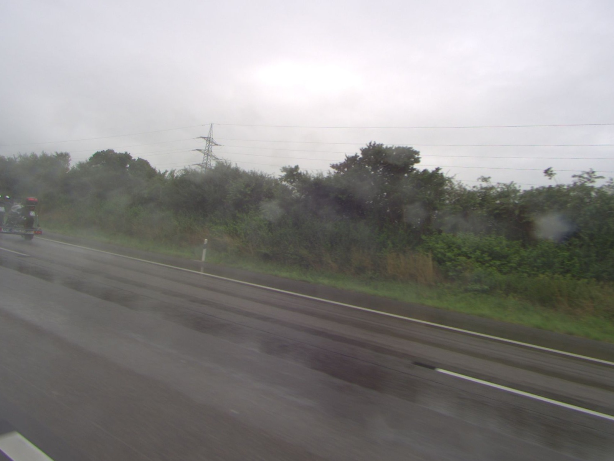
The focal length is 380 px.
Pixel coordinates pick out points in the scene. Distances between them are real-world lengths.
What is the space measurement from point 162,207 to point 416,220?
18.4m

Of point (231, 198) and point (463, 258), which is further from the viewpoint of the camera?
point (231, 198)

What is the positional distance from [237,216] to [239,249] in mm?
4271

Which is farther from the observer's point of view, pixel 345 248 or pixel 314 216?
pixel 314 216

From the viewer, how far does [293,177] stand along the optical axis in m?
22.4

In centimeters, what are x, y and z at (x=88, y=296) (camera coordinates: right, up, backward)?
(-397, -114, -679)

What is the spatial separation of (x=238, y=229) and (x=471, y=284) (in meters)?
13.5

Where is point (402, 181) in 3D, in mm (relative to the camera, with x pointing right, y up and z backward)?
(4557, 2266, -18281)

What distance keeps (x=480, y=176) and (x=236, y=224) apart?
46.0ft

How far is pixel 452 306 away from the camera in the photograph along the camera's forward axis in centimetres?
1275

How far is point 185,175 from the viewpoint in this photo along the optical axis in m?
28.2

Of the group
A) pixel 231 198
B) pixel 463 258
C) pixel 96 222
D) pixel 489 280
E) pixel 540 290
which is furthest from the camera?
pixel 96 222

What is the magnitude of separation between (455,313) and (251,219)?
15165 mm

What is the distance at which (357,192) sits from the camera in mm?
21827

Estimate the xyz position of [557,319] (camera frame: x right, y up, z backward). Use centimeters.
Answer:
(841, -288, -1278)

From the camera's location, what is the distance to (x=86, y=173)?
1254 inches

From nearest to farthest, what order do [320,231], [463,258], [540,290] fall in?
[540,290]
[463,258]
[320,231]

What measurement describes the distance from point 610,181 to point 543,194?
2.37m

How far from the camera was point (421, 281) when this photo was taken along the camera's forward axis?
53.4 ft

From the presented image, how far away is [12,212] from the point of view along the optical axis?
1405 centimetres

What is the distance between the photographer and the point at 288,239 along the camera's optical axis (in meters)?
20.8

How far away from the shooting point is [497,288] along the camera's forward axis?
15.2 m
